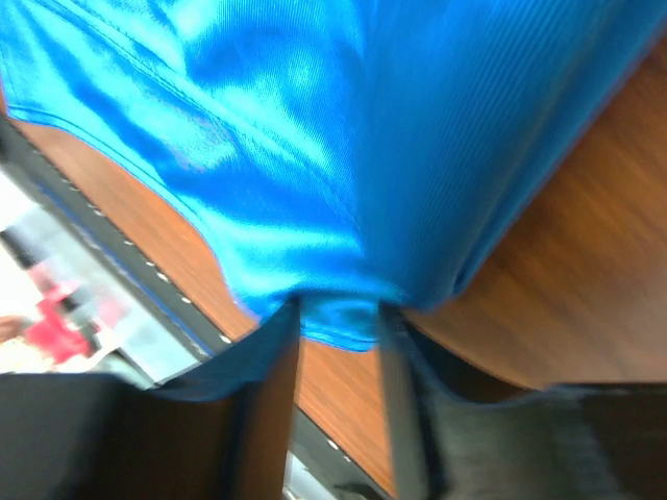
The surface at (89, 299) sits 613 mm from the camera.
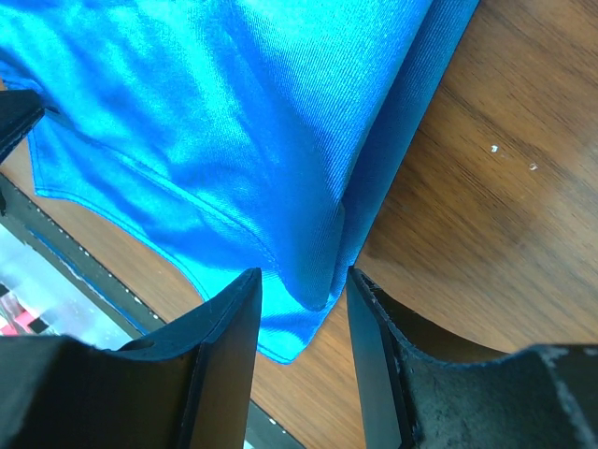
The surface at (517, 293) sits 132 mm from the camera.
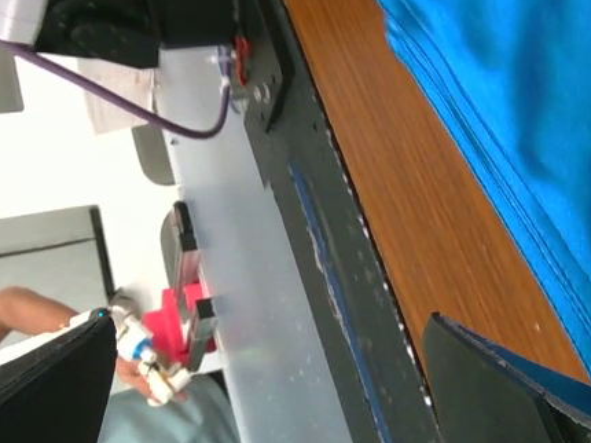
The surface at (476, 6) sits 187 mm from the camera.
